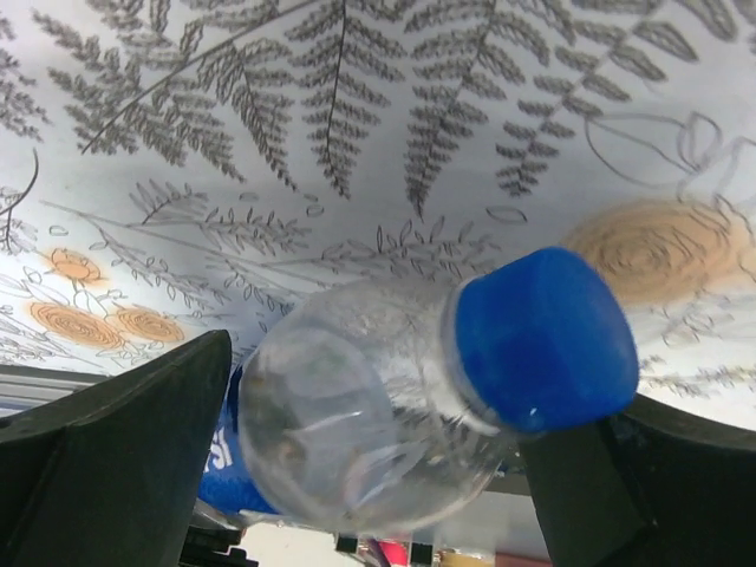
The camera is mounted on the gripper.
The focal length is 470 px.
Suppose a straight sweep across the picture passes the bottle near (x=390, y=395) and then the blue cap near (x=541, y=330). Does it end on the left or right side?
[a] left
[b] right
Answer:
b
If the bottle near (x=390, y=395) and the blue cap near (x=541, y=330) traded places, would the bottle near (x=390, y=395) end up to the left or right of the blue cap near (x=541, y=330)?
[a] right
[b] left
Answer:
a
